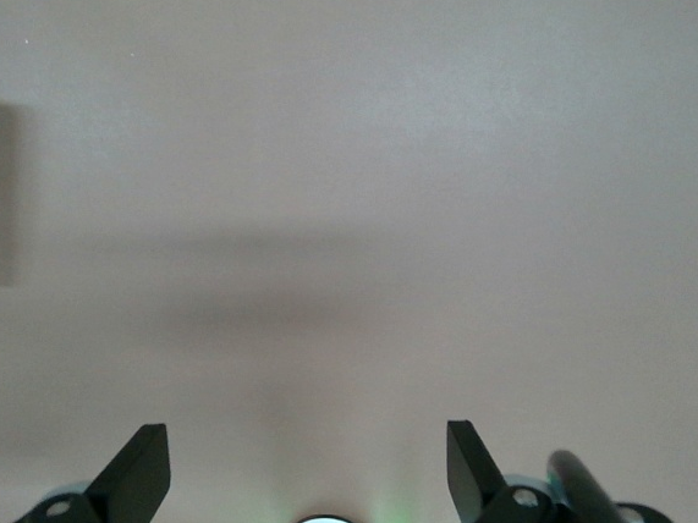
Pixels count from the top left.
(1) how far is it the spot at pixel x=263, y=467 to the spot at pixel x=22, y=242
(Unit: cm) Just the number.
Solution: 47.6
(2) Between the spot at pixel x=417, y=40 and the spot at pixel x=263, y=467, what's closest to the camera?
Solution: spot at pixel x=417, y=40
(3) How far is the spot at pixel x=417, y=40 from the spot at pixel x=144, y=242 in cm? Just the number.
Solution: 44.3
(4) From the viewpoint of this shot, is the spot at pixel x=225, y=104 under 100cm away?
Solution: Yes.
(5) Please tell me the depth of the spot at pixel x=620, y=216 as seen from the camera. (Unit: cm) Just the number.
Solution: 60.0
(6) Any idea how far the spot at pixel x=697, y=414 is from the spot at pixel x=620, y=216 in cm? Just the number.
Solution: 29.9
